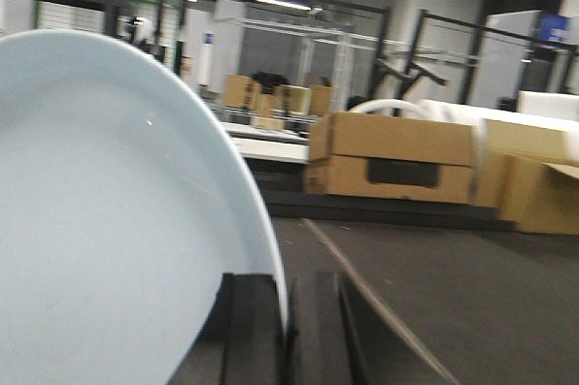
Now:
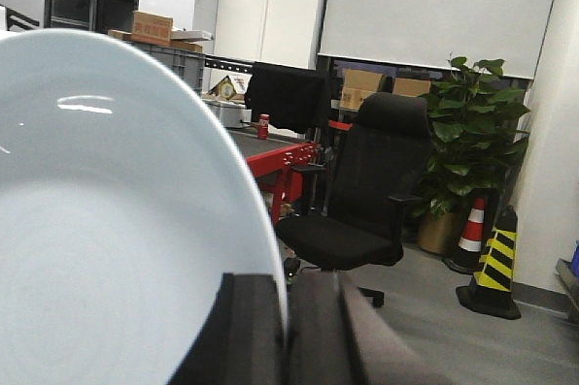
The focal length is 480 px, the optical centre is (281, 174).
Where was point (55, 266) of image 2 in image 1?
[92, 292]
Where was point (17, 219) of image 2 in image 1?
[52, 240]
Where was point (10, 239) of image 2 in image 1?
[44, 261]
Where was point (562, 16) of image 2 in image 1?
out of view
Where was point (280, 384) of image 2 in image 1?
on the gripper
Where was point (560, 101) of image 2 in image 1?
out of view
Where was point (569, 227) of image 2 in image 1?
out of view
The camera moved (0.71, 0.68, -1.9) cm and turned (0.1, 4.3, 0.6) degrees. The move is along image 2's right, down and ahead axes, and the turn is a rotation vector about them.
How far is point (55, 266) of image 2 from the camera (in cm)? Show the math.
Match in image 1: (92, 292)
Lens distortion: small
Corrected for the turn = (92, 292) rotated by (-0.1, -4.3, -0.6) degrees = (50, 299)
Parallax in y = 299 - 266 = 33 px
Pixels from centre = 299 - 174 = 125 px
Depth = (focal length · move down - pixels from centre · move ahead) / parallax = (480 · 0.68 - 125 · (-1.9)) / 33 = (326.4 - (-237.5)) / 33 = 563.9 / 33 = 17.1 cm
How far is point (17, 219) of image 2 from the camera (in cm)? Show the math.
Match in image 1: (52, 240)
Lens distortion: small
Corrected for the turn = (52, 240) rotated by (-0.1, -4.3, -0.6) degrees = (7, 246)
Parallax in y = 246 - 219 = 27 px
Pixels from centre = 246 - 174 = 72 px
Depth = (focal length · move down - pixels from centre · move ahead) / parallax = (480 · 0.68 - 72 · (-1.9)) / 27 = (326.4 - (-136.8)) / 27 = 463.2 / 27 = 17.2 cm
